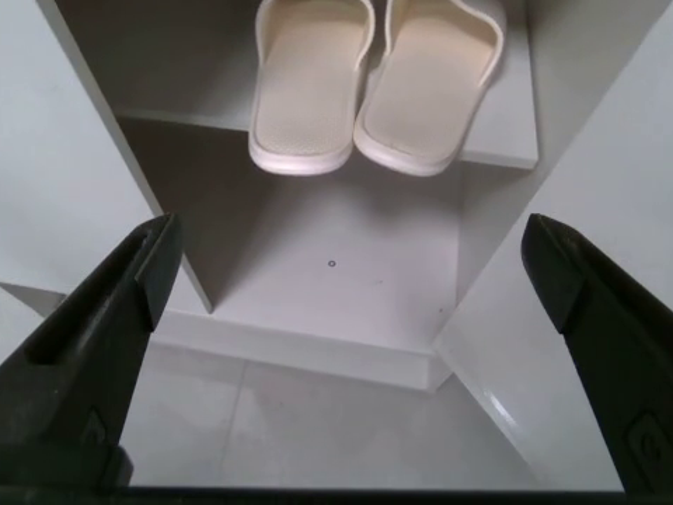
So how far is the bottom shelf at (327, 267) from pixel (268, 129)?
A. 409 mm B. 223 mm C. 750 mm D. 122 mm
B
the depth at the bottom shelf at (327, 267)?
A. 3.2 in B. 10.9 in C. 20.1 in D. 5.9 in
C
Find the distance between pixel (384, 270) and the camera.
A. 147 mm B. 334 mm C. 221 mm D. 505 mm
D
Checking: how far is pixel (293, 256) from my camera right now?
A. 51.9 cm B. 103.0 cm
A
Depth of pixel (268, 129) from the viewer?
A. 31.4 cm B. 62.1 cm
A
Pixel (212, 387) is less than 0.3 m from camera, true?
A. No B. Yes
A
